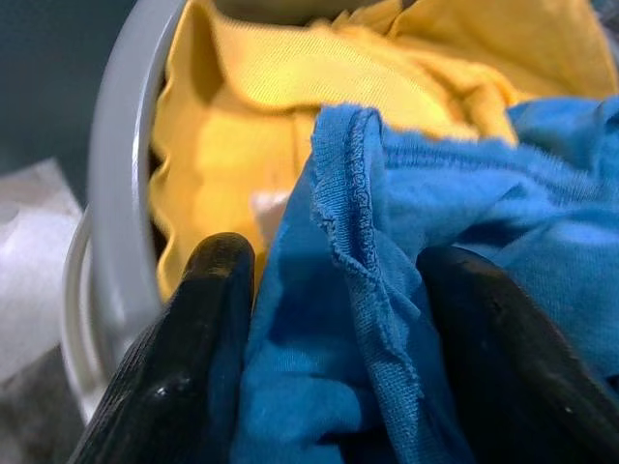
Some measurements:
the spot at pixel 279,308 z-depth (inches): 3.6
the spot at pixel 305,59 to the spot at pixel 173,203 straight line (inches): 3.1
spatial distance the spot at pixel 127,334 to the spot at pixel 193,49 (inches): 3.7
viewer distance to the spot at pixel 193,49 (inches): 5.2
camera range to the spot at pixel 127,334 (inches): 3.5
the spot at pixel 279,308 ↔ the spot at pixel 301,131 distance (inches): 2.9
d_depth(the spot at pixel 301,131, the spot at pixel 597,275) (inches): 2.3
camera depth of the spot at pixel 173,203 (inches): 4.5
